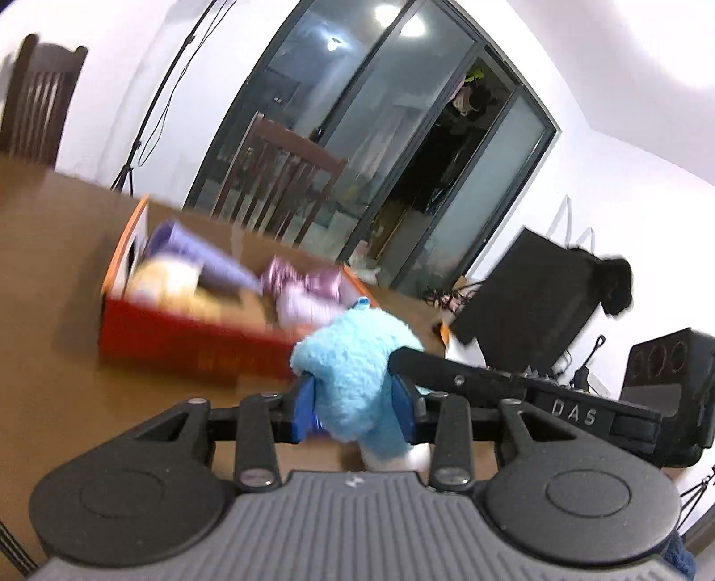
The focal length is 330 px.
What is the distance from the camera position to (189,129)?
1.47 metres

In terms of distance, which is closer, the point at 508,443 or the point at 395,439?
the point at 508,443

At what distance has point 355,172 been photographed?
2153 mm

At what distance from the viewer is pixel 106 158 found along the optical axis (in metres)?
1.33

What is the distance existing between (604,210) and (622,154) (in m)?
0.65

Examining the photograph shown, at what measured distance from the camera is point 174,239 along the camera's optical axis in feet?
1.05

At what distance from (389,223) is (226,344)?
293.6cm

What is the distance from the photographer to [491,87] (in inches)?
96.44

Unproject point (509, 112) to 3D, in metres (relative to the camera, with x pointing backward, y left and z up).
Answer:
(-2.202, -1.242, 1.518)

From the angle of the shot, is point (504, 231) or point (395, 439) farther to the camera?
point (504, 231)

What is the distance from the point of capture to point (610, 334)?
204.1 cm

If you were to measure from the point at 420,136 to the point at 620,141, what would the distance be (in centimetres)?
209.8

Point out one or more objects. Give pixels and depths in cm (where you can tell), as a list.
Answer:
- brown table (54, 277)
- pink plush (304, 286): 47.7 cm
- red box (188, 344): 24.2 cm
- purple roll (210, 255): 37.0 cm
- yellowish plush (166, 279): 26.9 cm

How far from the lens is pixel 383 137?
2.06 meters

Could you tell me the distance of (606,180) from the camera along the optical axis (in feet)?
7.37

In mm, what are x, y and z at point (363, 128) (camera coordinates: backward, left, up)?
(-1982, -44, 1110)

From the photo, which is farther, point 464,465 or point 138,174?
point 138,174
